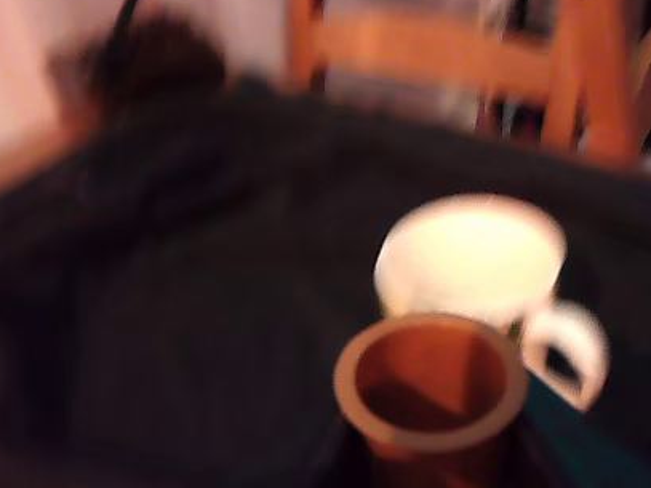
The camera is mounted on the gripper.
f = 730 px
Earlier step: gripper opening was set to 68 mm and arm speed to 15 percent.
Input: how much farther is the spot at pixel (163, 319) compared to the point @ (479, 263)
(in centimetres) Return JSON.
Output: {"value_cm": 9.9}
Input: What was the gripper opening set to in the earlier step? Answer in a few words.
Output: 68 mm
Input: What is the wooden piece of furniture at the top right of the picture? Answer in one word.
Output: Chair
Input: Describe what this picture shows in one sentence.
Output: A blurry view of a white cup with a handle and a reddish-brown round container in front of it, over a dark cloth, with a wooden chair behind.
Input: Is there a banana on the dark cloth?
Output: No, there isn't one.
